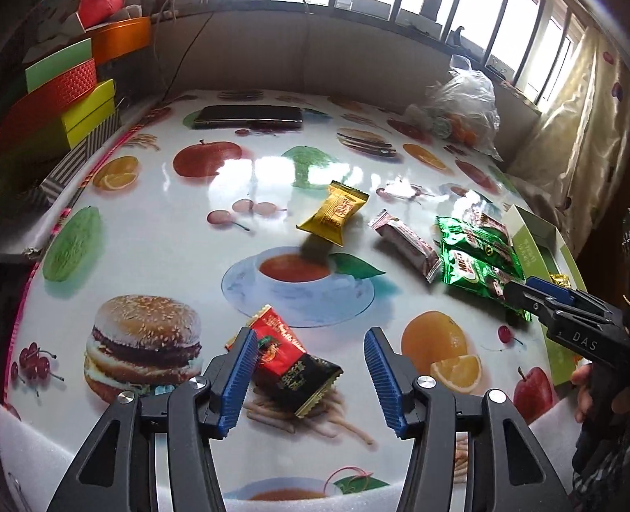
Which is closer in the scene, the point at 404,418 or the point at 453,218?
the point at 404,418

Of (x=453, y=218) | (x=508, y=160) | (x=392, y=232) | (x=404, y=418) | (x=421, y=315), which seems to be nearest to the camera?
(x=404, y=418)

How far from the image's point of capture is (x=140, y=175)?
224mm

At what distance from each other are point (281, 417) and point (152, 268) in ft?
0.461

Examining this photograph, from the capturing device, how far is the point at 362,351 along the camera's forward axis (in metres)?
0.156

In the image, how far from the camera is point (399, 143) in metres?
0.373

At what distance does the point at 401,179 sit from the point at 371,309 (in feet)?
0.636

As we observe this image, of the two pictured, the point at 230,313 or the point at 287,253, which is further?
the point at 287,253

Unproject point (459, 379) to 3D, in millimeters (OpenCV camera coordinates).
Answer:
(111, 91, 152)

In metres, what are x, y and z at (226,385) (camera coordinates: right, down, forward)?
(-0.029, 0.043, 0.073)

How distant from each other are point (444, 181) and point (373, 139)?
0.125 m

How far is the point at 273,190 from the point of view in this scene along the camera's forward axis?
0.777 ft

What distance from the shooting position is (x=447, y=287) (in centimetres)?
20.3

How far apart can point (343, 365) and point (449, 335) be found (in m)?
0.093

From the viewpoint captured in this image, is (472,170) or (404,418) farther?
(472,170)

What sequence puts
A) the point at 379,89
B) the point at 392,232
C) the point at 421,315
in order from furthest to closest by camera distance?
the point at 379,89 → the point at 392,232 → the point at 421,315

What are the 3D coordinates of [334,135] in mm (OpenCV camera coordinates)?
(29, -175, 338)

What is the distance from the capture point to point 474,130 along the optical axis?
417 mm

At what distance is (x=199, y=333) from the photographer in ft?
0.472

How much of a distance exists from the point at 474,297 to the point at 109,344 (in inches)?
11.90

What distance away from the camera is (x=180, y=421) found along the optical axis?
0.053 m

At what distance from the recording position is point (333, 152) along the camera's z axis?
0.999 feet
